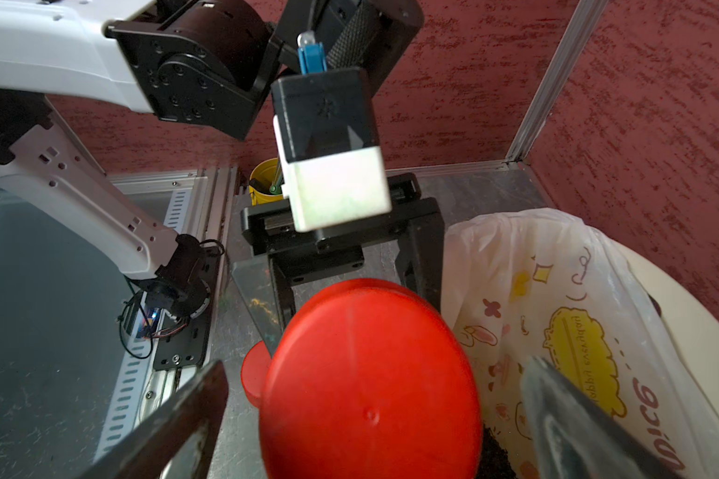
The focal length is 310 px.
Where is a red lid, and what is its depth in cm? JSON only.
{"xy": [369, 411], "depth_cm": 8.4}
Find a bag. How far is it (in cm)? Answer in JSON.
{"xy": [542, 293], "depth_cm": 33.0}
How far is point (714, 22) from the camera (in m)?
0.422
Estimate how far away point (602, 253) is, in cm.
29.3
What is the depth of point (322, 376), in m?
0.086
